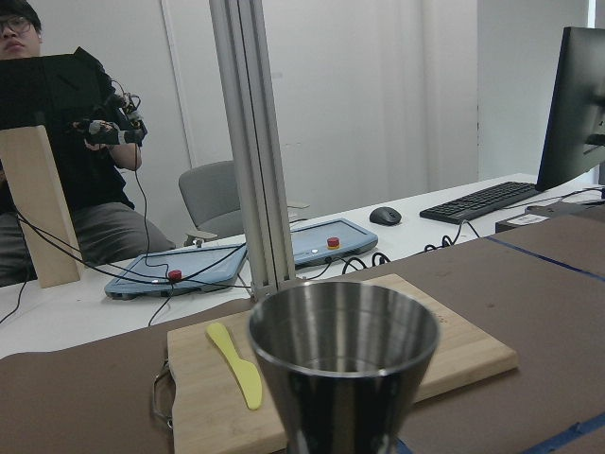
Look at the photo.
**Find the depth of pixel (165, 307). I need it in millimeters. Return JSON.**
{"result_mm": 913}

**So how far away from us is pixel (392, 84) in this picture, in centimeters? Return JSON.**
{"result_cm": 275.0}

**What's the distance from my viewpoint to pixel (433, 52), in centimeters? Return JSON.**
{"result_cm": 243.1}

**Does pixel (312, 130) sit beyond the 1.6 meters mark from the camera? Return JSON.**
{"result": true}

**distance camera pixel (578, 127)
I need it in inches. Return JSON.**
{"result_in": 37.0}

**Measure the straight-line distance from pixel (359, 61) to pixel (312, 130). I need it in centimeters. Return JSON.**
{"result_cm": 51.6}

